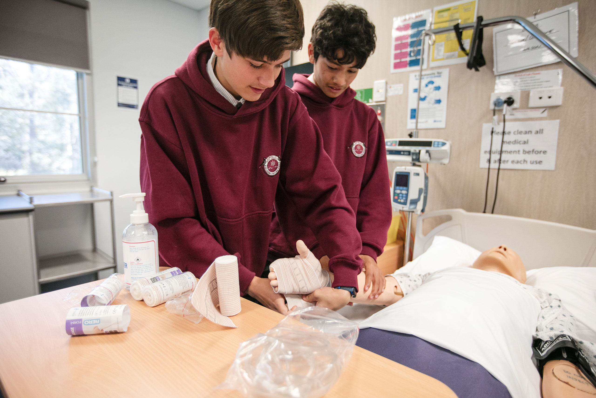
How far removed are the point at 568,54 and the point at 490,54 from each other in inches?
22.4

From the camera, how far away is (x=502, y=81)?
186 cm

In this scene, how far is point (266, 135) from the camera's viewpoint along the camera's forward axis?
36.5 inches

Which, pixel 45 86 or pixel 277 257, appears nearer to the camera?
pixel 277 257

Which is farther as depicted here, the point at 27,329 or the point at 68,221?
the point at 68,221

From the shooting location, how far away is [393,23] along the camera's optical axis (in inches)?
89.0

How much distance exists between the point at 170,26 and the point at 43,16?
3.73ft

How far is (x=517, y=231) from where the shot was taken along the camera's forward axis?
1781 millimetres

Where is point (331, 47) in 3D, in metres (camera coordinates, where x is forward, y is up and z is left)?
(1.08, 0.50, -0.11)

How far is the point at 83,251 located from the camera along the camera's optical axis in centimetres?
290

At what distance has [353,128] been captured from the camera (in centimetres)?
129

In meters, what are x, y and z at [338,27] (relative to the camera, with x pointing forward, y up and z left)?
(1.07, 0.56, -0.13)

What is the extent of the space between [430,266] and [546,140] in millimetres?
915

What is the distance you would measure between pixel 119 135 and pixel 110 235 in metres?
0.94

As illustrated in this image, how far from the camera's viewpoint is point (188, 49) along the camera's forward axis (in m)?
3.60

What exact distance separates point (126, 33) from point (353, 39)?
2.87 meters

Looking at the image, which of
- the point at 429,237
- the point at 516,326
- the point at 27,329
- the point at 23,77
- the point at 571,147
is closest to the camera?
the point at 27,329

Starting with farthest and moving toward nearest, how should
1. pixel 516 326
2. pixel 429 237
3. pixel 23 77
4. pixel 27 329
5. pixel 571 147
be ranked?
1. pixel 23 77
2. pixel 429 237
3. pixel 571 147
4. pixel 516 326
5. pixel 27 329

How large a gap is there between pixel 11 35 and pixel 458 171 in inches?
132

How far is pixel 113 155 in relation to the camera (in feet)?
9.99

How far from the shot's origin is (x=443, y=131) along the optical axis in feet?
6.91

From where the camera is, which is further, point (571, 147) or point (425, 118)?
point (425, 118)

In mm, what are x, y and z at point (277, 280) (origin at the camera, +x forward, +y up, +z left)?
(784, -196, 50)
